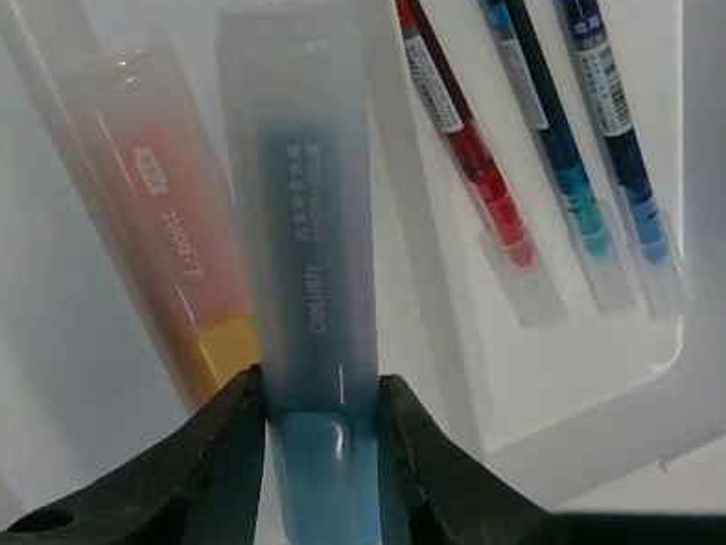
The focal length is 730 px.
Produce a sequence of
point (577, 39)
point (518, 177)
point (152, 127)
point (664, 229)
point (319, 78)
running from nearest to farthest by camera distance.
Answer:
point (319, 78) < point (152, 127) < point (577, 39) < point (518, 177) < point (664, 229)

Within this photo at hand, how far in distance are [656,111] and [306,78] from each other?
0.165 m

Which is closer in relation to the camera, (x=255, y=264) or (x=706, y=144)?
(x=255, y=264)

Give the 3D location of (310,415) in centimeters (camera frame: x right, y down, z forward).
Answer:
(-1.0, 2.7, 13.7)

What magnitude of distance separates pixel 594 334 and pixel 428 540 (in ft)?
0.718

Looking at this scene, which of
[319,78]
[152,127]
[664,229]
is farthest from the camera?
[664,229]

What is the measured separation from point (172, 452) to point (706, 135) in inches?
8.01

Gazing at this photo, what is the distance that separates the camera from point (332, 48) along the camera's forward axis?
0.109 m

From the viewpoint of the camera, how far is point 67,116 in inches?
7.00

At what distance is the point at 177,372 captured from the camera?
0.212 metres

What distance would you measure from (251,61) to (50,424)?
0.152 m

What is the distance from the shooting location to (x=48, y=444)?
8.52 inches

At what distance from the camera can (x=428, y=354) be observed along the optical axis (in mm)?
250

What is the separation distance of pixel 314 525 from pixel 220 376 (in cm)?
7.0

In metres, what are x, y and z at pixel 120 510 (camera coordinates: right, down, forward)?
(-0.026, 0.026, 0.076)

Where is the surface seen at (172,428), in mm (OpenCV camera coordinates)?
(-61, 50, 229)

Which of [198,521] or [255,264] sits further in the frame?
[255,264]

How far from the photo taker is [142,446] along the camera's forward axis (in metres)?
0.229

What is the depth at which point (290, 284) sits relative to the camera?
4.93 inches

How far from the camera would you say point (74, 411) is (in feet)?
0.704

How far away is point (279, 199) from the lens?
0.388ft

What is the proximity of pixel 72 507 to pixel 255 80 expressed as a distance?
0.066 metres

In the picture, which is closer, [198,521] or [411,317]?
[198,521]
